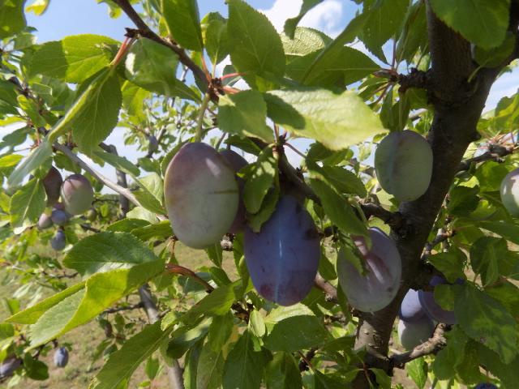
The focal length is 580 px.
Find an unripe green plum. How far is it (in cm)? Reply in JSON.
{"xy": [200, 195], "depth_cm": 25.2}
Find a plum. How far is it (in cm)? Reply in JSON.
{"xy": [284, 254], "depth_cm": 26.8}
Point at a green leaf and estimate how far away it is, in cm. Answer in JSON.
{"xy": [324, 116], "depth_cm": 22.9}
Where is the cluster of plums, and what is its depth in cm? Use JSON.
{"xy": [68, 205], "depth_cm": 71.0}
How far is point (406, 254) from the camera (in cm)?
36.8
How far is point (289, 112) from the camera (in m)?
0.236
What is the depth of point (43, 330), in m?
0.238
